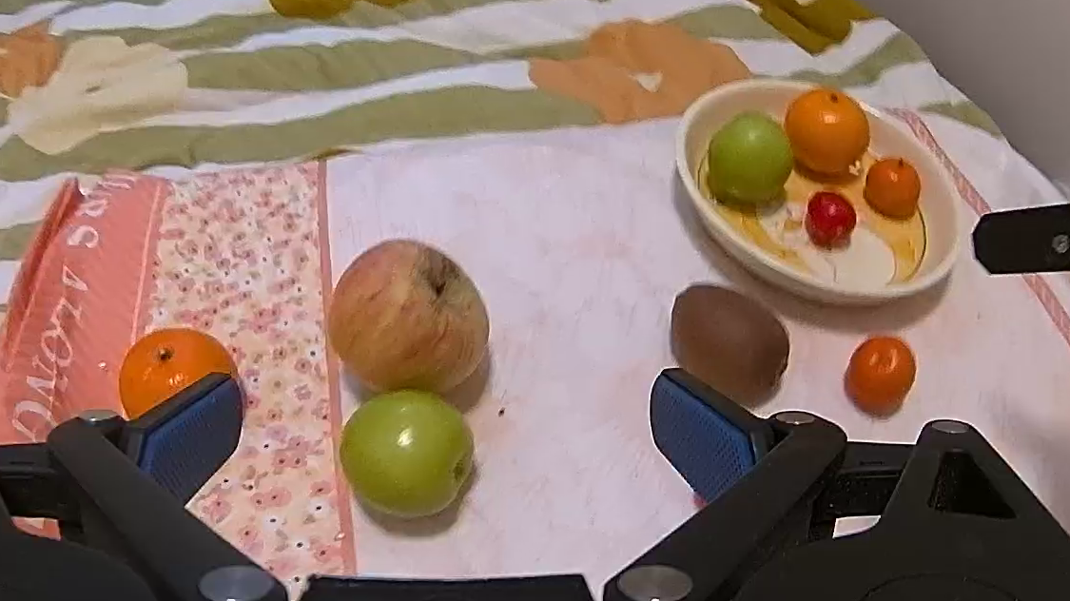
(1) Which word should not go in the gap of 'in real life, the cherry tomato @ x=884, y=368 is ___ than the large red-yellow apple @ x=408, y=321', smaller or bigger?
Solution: bigger
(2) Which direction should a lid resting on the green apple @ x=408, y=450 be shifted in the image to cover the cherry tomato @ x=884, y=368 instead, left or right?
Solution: right
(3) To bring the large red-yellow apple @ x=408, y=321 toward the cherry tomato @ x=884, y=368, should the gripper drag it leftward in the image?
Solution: no
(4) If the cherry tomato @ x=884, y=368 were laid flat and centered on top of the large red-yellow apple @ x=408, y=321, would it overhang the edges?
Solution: no
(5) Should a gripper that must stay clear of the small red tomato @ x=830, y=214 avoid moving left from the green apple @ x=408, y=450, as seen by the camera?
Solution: no
